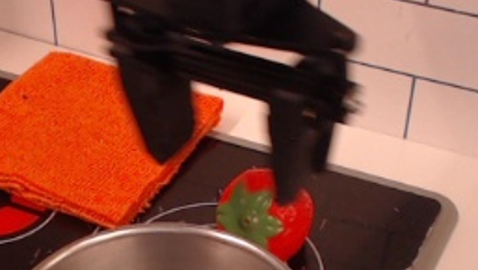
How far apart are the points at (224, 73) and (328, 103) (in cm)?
4.2
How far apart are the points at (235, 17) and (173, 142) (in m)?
0.08
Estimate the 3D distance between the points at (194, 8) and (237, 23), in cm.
1.6
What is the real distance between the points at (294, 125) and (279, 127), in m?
0.007
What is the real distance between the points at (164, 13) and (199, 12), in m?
0.02
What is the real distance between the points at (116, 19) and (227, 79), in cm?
5.1
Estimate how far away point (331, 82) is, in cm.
36.9
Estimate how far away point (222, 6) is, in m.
0.37
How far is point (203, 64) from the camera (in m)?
0.40
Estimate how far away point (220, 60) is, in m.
0.39
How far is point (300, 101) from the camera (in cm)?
36.8
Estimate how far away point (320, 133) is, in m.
0.40
